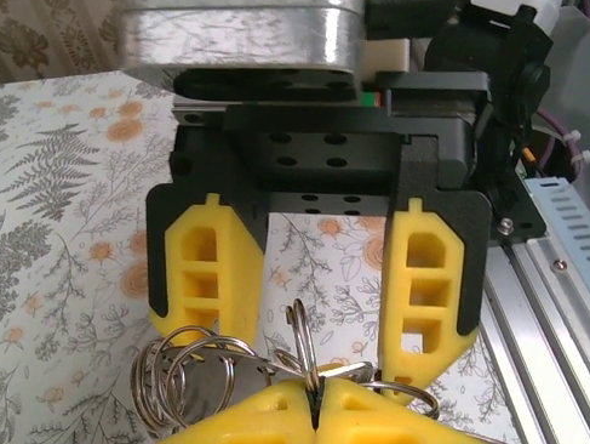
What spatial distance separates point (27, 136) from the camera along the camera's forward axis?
0.544m

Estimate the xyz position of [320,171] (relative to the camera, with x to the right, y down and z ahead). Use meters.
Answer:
(0.008, -0.016, 0.155)

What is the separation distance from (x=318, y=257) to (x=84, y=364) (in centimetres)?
19.5

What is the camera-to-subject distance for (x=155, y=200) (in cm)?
14.0

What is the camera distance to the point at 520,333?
1.093 feet

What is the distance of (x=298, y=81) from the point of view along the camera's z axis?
111 millimetres

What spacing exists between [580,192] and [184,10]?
43.7cm

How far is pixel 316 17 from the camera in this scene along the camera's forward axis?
0.245 ft

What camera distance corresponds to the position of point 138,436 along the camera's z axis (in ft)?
1.008

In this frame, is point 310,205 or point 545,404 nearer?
point 310,205

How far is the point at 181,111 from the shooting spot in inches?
5.76

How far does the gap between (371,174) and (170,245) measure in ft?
0.219

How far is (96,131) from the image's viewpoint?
0.539m

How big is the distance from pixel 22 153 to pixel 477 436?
520 millimetres

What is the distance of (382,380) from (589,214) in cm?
35.8

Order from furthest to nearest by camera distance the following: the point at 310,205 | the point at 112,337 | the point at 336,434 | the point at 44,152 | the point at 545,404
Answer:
the point at 44,152 > the point at 112,337 > the point at 545,404 > the point at 310,205 > the point at 336,434

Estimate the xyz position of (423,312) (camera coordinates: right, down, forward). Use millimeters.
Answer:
(35, 25, 129)

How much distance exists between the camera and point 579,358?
31.6 cm

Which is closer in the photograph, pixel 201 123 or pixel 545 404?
pixel 201 123

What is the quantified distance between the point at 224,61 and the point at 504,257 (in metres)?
0.356

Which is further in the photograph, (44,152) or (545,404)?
(44,152)

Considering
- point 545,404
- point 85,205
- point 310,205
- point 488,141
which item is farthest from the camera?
point 85,205

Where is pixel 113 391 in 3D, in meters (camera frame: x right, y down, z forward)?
(-0.127, 0.119, 0.330)
